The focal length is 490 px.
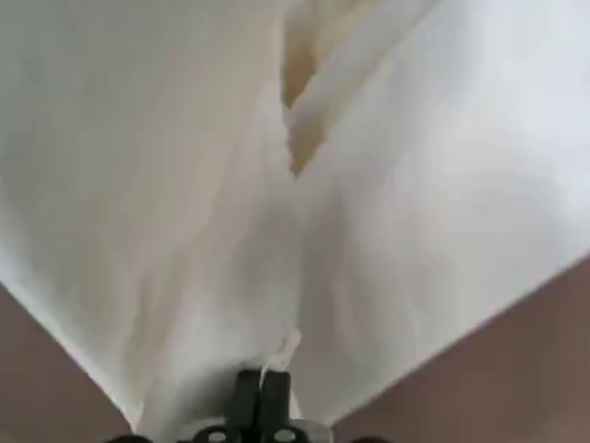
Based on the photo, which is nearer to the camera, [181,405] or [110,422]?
[181,405]

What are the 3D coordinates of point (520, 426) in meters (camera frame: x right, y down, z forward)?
(0.195, 0.177, 0.415)

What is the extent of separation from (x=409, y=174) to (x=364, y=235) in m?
0.032

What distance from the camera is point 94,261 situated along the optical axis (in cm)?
19.0

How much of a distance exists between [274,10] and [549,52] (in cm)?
11.5

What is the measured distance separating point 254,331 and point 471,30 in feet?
0.457

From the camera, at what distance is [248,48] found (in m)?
0.175

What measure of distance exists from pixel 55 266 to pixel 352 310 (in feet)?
0.409

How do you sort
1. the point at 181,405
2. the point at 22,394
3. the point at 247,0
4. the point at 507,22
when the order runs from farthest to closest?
the point at 22,394 > the point at 507,22 > the point at 247,0 > the point at 181,405

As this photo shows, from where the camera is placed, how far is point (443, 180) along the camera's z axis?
21.0 cm

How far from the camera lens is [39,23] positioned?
0.156 metres

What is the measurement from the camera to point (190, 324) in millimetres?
152

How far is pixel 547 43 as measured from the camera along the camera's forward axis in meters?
0.200

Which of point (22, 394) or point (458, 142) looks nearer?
point (458, 142)

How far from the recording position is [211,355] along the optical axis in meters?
0.150

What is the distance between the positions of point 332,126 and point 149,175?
0.238 ft

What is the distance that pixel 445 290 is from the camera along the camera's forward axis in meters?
0.227

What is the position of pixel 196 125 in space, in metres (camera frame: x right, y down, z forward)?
(-0.036, -0.035, 0.181)

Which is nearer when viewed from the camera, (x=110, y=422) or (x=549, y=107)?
(x=549, y=107)

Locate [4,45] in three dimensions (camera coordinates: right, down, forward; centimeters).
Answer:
(-9.3, -5.6, 15.6)

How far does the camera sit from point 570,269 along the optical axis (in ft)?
1.020

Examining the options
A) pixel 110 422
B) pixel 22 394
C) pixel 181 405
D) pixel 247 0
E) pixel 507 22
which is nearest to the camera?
pixel 181 405

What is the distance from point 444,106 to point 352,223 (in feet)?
0.197
